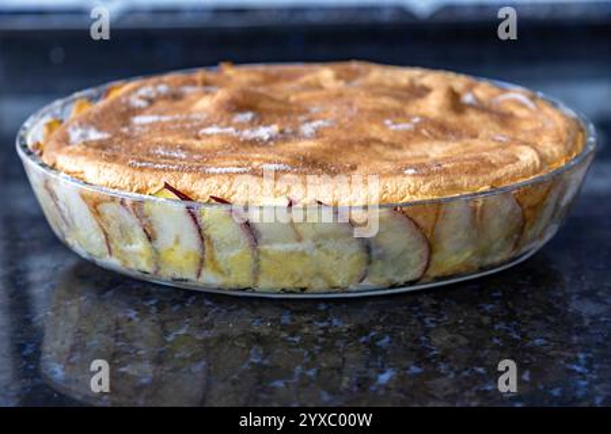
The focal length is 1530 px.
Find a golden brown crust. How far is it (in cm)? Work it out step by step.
Pixel: (315, 132)
Endpoints: (50, 136), (580, 132)
Span in pixels = sqrt((580 - 50)^2 + (136 - 132)^2) = 530 px
Physical span: about 28.8 cm
Distance = focal length * physical span / span in pixels = 1530 * 28.8 / 530 = 83.1 cm
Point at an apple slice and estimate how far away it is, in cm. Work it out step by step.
Pixel: (173, 235)
Endpoints: (159, 190), (189, 280)
Span in pixels = sqrt((189 - 159)^2 + (280 - 190)^2) = 95 px
Physical span: about 4.5 cm
Distance = focal length * physical span / span in pixels = 1530 * 4.5 / 95 = 72.5 cm
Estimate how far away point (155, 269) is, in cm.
75.2
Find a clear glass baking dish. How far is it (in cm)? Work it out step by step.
Pixel: (298, 240)
Endpoints: (49, 224), (550, 236)
Span in pixels = sqrt((550 - 49)^2 + (236 - 224)^2) = 501 px
Physical span: about 24.1 cm
Distance = focal length * physical span / span in pixels = 1530 * 24.1 / 501 = 73.6 cm
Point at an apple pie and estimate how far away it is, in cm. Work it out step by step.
Pixel: (306, 168)
Endpoints: (33, 176), (583, 172)
Span in pixels = sqrt((583 - 33)^2 + (176 - 172)^2) = 550 px
Physical span: about 27.5 cm
Distance = focal length * physical span / span in pixels = 1530 * 27.5 / 550 = 76.5 cm
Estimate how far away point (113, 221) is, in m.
0.75
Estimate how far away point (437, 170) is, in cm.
75.2
